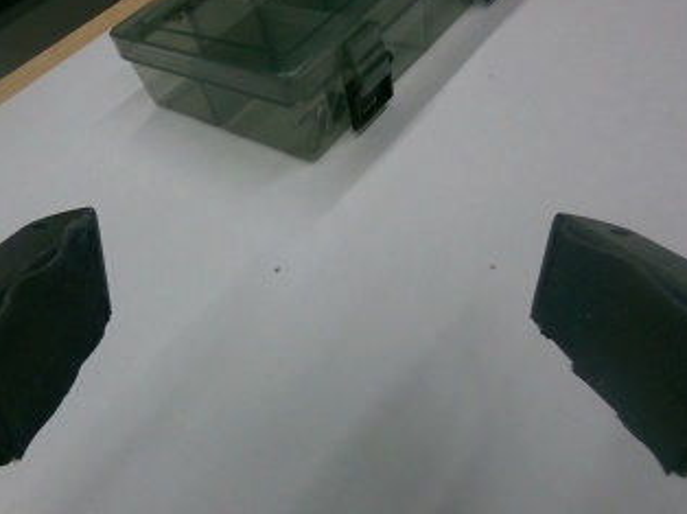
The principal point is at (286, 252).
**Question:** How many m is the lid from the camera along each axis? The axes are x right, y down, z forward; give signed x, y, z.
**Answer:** [-0.051, -0.105, 0.233]

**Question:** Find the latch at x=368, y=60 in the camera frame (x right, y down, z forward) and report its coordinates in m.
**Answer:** [0.034, -0.080, 0.198]

